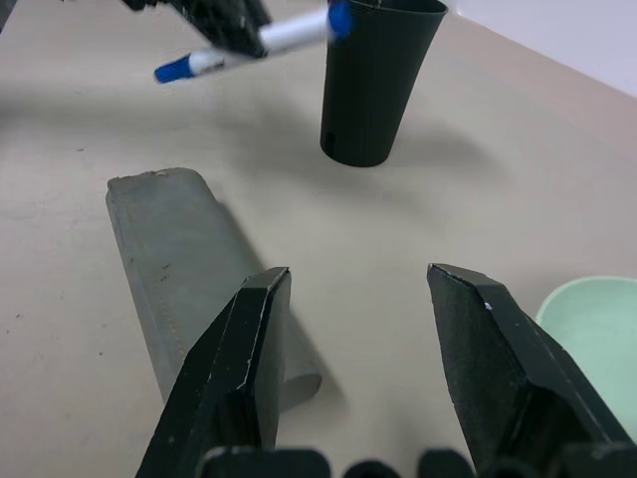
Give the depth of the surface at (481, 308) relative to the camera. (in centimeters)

Around 7.3 cm

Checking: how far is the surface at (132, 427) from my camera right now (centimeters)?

Around 15.1 cm

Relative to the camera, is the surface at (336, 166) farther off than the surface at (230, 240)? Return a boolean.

True

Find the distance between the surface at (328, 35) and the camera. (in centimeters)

Around 20.6 cm

